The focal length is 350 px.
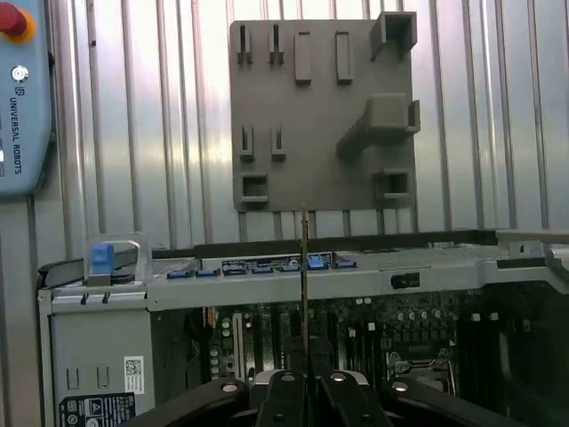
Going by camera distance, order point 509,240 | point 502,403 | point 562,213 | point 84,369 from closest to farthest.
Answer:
point 84,369 < point 509,240 < point 502,403 < point 562,213

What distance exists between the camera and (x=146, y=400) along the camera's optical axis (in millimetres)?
235

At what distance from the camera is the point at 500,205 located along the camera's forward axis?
16.17 inches

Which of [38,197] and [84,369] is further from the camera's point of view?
[38,197]

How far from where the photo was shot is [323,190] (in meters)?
0.40

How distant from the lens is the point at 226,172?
15.82 inches

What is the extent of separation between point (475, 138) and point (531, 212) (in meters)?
0.11

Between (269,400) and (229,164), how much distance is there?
1.075ft

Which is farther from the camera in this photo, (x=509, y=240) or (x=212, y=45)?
(x=212, y=45)

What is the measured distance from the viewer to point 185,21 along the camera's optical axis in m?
0.40

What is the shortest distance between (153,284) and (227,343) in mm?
173

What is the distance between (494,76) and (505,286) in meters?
0.24

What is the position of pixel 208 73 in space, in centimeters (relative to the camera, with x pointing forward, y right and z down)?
(40.3, -8.6, -16.7)

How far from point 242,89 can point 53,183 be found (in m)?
0.24

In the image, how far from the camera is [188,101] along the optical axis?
40.2 centimetres

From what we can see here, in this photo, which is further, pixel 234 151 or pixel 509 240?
pixel 234 151

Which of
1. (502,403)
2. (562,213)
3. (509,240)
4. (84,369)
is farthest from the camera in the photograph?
(562,213)

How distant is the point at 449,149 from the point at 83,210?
427 mm

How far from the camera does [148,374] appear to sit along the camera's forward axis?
23.6 centimetres

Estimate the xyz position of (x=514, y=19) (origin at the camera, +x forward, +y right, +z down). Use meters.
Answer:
(0.414, 0.275, -0.237)

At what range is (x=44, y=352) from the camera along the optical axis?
0.23m

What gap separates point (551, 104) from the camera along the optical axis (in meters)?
0.41

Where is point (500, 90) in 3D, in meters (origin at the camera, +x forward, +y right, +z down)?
(0.413, 0.258, -0.152)
